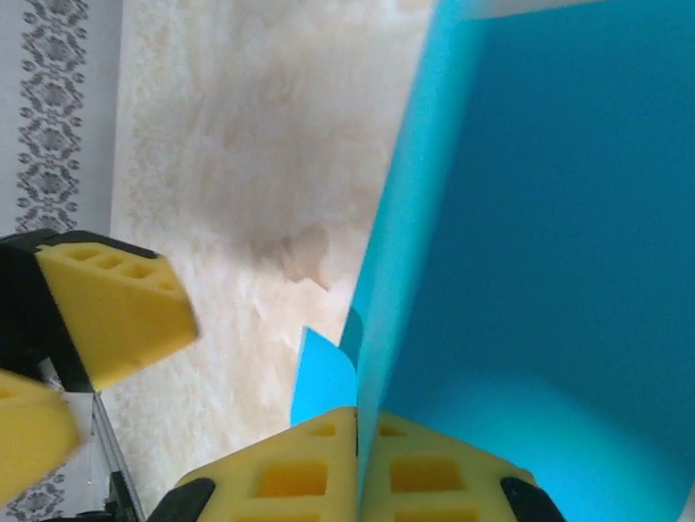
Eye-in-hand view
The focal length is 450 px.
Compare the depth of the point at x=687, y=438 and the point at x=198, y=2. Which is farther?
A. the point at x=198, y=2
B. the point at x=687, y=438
A.

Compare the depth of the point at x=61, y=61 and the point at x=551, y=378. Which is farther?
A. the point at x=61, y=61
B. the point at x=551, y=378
A.

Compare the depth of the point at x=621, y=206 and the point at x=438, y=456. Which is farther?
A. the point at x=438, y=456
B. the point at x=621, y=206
B.

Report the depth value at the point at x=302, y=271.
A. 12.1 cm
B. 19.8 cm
B.

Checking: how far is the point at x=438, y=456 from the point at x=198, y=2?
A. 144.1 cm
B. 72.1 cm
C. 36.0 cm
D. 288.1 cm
C.

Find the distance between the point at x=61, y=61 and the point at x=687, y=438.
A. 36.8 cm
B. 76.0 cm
B.

